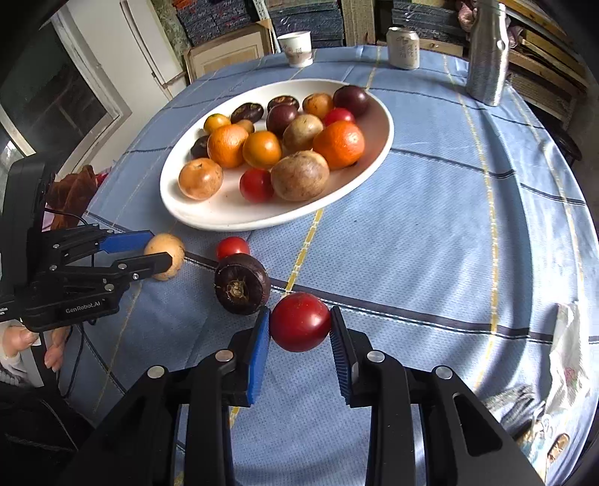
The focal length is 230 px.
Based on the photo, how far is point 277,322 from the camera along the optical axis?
0.361 ft

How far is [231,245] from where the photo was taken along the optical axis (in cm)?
16.8

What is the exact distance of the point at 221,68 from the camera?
51.0 cm

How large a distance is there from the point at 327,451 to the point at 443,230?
18.5cm

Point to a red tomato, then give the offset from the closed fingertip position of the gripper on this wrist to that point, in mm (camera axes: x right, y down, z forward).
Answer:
(300,322), offset (-1, -5, -23)

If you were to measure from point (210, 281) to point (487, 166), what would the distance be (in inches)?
11.90

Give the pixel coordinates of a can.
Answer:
(403, 48)

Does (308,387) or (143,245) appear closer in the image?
(308,387)

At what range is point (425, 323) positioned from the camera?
0.439 feet

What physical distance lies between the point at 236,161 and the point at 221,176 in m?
0.024

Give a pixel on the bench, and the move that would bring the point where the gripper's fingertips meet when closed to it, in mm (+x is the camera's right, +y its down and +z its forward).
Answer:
(431,232), offset (102, -54, 32)

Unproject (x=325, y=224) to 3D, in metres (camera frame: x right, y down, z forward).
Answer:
(0.020, -0.025, 0.185)

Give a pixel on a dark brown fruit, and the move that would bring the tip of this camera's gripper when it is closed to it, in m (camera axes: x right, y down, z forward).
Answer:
(242, 284), offset (-0.040, -0.017, 0.021)

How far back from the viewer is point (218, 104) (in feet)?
1.186

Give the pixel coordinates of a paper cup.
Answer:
(298,48)

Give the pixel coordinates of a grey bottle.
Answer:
(487, 56)

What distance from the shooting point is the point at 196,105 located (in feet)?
1.304

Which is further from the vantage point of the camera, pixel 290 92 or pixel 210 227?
pixel 290 92

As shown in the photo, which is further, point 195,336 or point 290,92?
point 290,92

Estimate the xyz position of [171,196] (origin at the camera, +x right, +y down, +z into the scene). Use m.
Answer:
(-0.131, -0.059, 0.201)

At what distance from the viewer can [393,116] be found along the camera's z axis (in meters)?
0.235

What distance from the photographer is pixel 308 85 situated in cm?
25.4

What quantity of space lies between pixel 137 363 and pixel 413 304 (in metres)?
0.247
